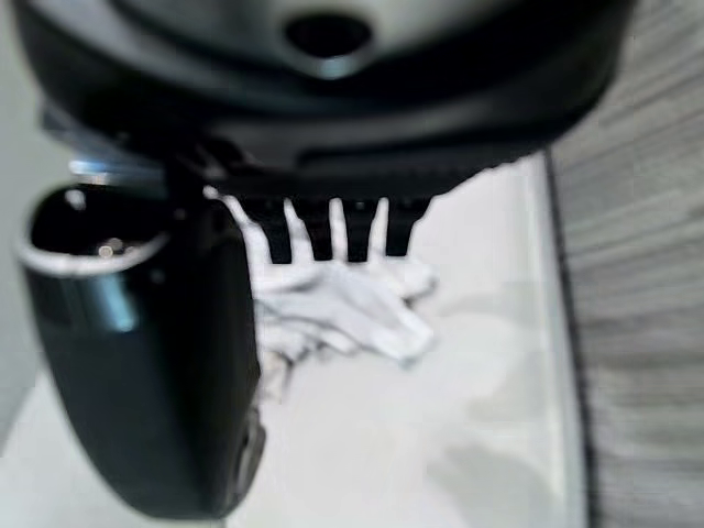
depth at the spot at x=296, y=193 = 79 mm
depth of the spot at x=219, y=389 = 76 mm
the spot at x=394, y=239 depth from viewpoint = 132 mm
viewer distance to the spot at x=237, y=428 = 85 mm
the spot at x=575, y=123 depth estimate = 62 mm
